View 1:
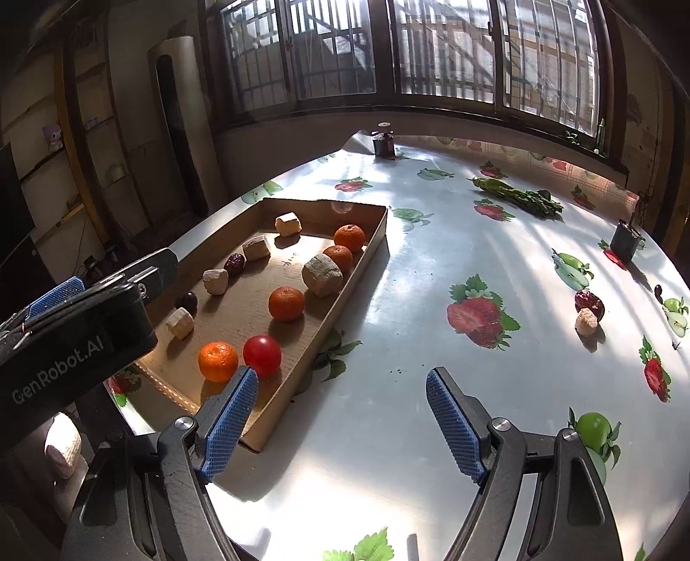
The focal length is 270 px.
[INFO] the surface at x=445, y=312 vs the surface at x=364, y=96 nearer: The surface at x=445, y=312
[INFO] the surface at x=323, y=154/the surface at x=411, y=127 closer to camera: The surface at x=411, y=127
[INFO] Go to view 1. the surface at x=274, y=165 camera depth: 161.7 centimeters
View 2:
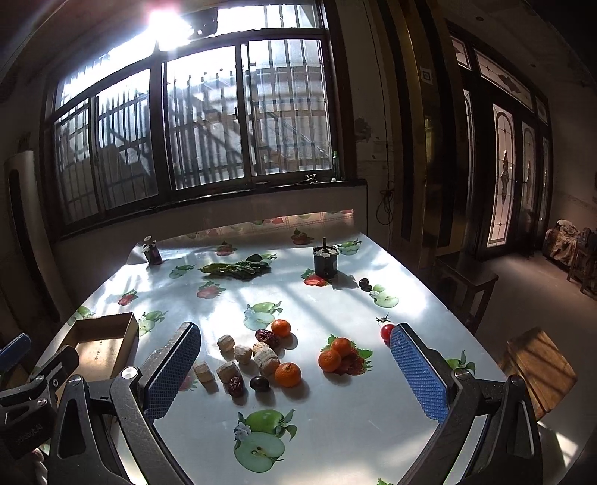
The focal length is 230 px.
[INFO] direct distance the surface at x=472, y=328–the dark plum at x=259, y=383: 139.7 centimeters
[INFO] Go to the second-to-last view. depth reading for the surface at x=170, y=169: 144.5 centimeters
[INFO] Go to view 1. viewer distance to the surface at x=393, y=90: 110.8 centimeters
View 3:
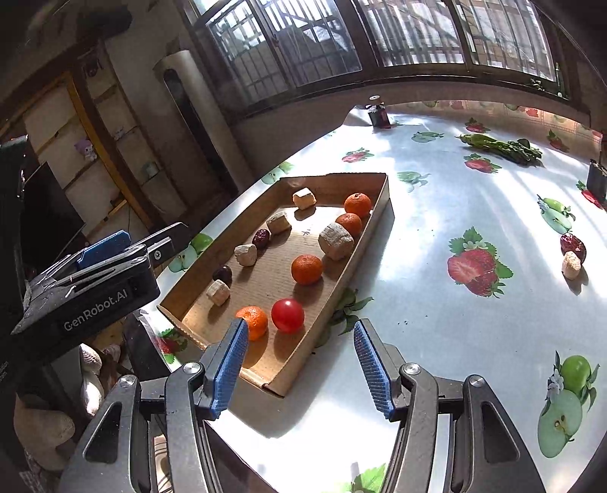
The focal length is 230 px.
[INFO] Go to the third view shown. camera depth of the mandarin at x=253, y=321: 20.5 centimeters
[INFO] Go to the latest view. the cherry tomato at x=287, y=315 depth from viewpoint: 19.8 centimeters
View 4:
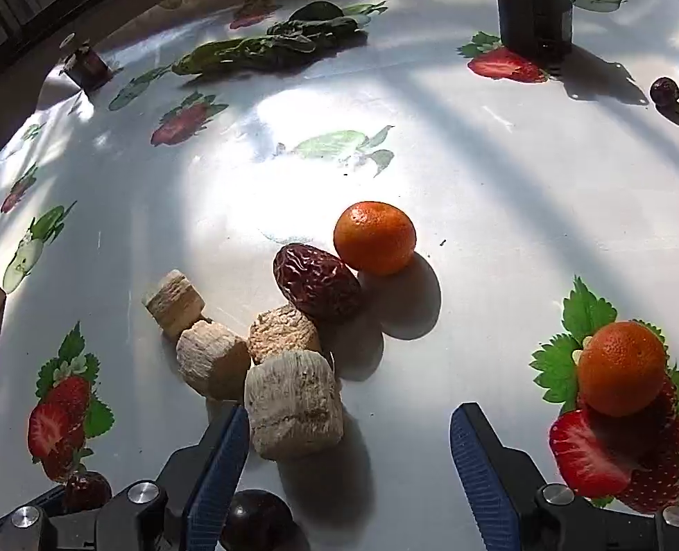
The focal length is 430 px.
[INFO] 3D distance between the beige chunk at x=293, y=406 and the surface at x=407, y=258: 7.8 centimeters
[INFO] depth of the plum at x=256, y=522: 11.6 centimeters
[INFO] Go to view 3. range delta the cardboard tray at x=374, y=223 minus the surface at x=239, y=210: -16.2 centimeters
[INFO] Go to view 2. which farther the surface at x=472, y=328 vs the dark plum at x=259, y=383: The surface at x=472, y=328
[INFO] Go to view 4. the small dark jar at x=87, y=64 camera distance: 51.9 centimeters
